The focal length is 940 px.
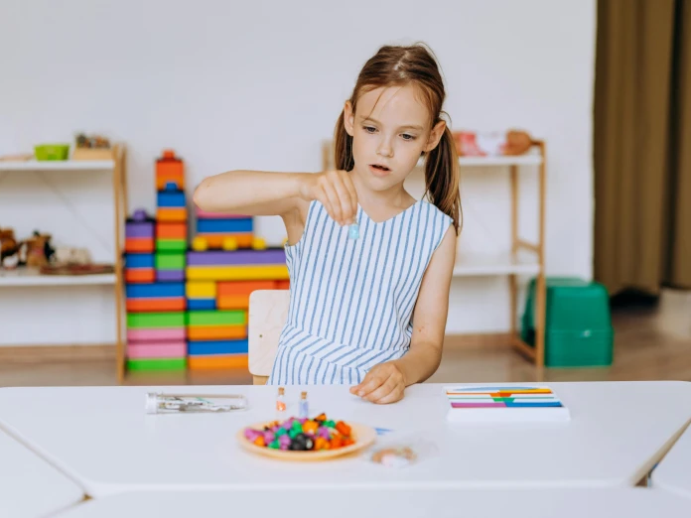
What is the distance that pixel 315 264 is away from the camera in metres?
1.65

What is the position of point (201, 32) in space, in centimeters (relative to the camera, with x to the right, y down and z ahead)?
(-56, -87, 362)

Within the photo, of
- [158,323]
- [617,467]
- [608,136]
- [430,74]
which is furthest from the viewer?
[608,136]

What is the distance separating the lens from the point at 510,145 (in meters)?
3.50

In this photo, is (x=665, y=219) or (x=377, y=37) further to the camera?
(x=665, y=219)

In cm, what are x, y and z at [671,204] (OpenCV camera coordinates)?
(168, -28, 481)

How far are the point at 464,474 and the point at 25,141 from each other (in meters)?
2.99

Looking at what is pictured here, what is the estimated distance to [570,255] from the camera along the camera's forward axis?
3895 mm

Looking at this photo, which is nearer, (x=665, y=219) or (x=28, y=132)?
(x=28, y=132)

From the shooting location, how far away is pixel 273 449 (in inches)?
40.4

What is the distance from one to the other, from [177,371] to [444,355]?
3.39 feet

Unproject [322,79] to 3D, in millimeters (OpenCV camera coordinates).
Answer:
(-91, -702, 3669)

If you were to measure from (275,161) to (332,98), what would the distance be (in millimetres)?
333

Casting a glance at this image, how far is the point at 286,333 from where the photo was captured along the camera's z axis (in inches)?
63.7

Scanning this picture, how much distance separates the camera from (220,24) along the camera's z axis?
11.9ft

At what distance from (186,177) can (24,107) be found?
25.8 inches

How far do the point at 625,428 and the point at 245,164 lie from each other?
2667 mm

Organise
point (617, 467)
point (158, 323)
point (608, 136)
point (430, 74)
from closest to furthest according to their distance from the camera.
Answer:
point (617, 467)
point (430, 74)
point (158, 323)
point (608, 136)

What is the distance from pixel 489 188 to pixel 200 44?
1281 millimetres

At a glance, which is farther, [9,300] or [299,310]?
[9,300]

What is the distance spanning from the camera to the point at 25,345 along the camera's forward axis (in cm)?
365

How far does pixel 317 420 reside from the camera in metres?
1.09

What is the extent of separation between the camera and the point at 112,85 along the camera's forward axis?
11.8ft
